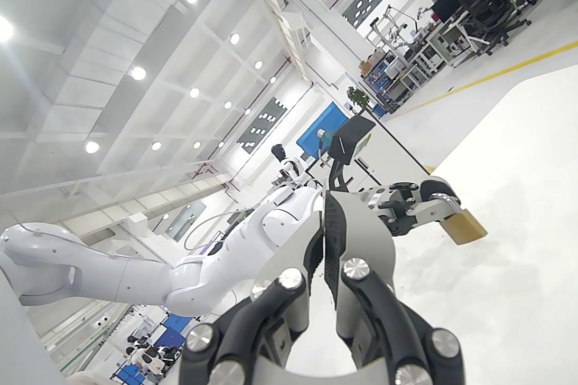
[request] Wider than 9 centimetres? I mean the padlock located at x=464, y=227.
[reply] no
